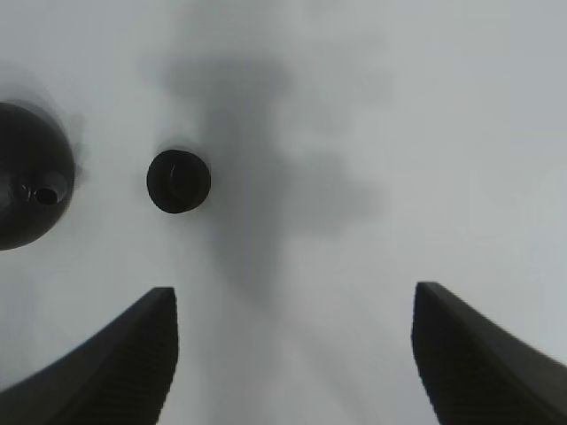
The kettle at 27,177 is at a depth of 29.1 cm.
The teacup at 178,181 appears at a camera distance of 31.3 cm.
The distance between the camera and the point at 120,390 comes out to 8.4 cm.
The distance between the camera and the point at 228,165 comes out to 33.9 cm.
In camera coordinates, the point at 441,291 has a depth of 10.9 cm.
